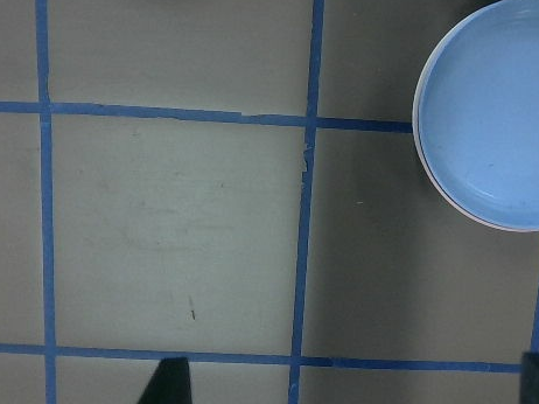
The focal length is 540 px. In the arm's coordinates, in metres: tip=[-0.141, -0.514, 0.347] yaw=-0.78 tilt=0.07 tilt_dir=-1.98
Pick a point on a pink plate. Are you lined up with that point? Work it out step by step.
Pink plate: pixel (448, 194)
Spot straight below the gripper: (313, 169)
Error right in the image ~ 0.119 m
Error up in the image ~ -0.020 m
Image right, in the arm's axes = (cos(yaw), sin(yaw)) = (cos(-0.78), sin(-0.78)) = (0.711, -0.703)
Image up, in the arm's axes = (-sin(yaw), cos(yaw)) = (0.703, 0.711)
Move = error right * image right + error up * image up = 0.119 * (0.711, -0.703) + (-0.020) * (0.703, 0.711) = (0.071, -0.098) m
Target = tip + move = (-0.141, -0.514) + (0.071, -0.098) = (-0.070, -0.612) m
Distance to move = sqrt(0.071**2 + (-0.098)**2) = 0.121 m
Lined up (within 0.02 m)? 0.121 >= 0.02, so no
